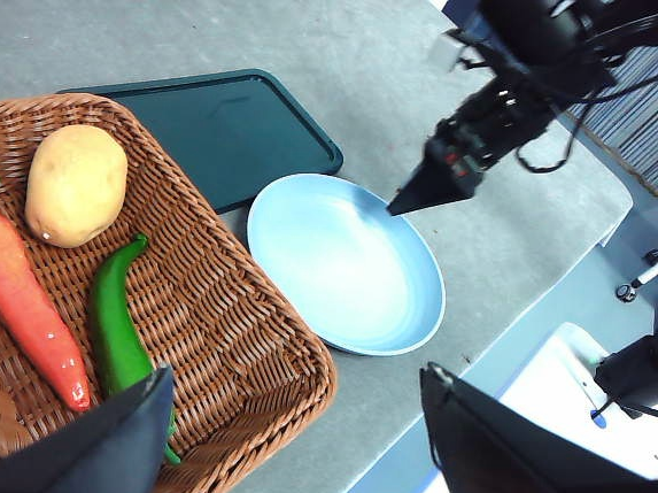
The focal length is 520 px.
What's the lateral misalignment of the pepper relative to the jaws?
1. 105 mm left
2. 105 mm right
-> 1
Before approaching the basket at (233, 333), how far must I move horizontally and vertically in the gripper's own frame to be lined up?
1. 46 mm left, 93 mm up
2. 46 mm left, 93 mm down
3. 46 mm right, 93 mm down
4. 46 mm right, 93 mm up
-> 2
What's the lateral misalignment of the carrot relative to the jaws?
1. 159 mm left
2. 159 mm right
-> 1
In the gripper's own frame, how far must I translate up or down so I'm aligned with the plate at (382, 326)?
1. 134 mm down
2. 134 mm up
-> 1
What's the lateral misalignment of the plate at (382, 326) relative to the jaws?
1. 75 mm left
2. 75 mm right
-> 2
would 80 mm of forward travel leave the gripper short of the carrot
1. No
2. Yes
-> 2
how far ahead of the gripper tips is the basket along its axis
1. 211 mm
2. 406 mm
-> 1
